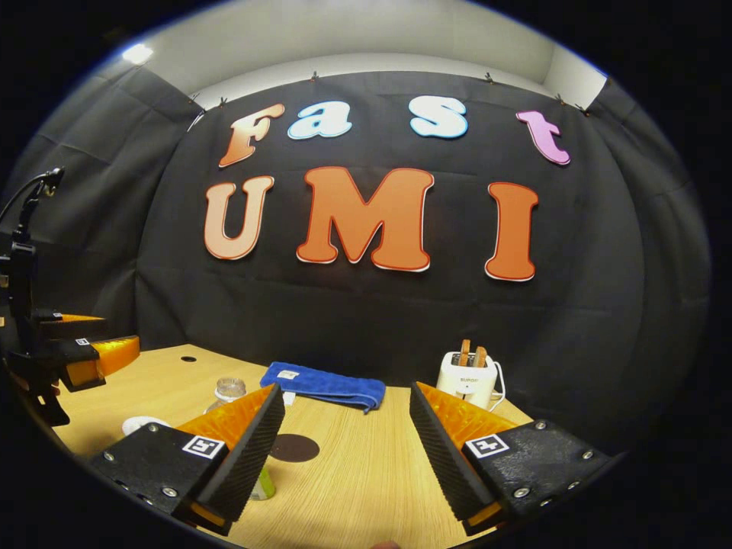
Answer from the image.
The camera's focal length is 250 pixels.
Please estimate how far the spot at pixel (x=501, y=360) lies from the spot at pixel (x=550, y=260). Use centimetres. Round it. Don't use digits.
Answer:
thirty-four centimetres
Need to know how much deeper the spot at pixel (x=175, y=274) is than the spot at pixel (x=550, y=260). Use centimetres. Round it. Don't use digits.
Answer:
twenty centimetres
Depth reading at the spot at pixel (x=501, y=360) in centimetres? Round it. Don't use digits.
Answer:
fifty-five centimetres
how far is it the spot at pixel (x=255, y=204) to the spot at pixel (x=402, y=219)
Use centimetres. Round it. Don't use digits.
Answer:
forty-six centimetres
